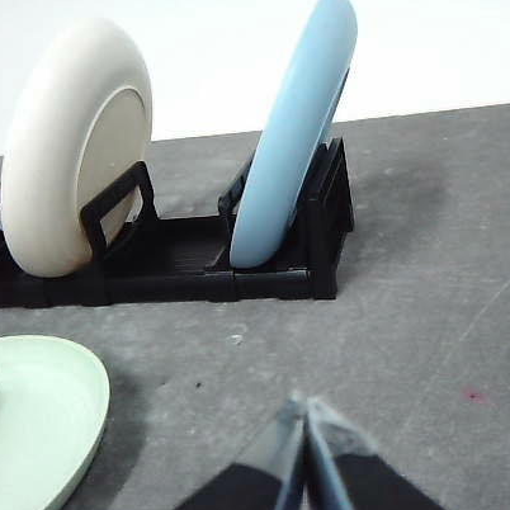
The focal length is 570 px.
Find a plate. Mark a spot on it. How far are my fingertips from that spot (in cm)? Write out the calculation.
Where the fingertips would meet: at (306, 410), depth ≈ 13.4 cm
Plate: at (84, 114), depth ≈ 36.9 cm
Ahead = object depth − fingertip depth = 36.9 − 13.4 = 23.5 cm
Right of the fingertips ≈ -14.3 cm
Down from the fingertips ≈ -14.5 cm
Total distance = √(ahead² + right² + down²) = √(23.5² + (-14.3)² + (-14.5)²) = 31.1 cm
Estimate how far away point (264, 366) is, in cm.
34.8
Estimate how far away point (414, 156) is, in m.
0.602
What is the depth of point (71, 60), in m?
0.352
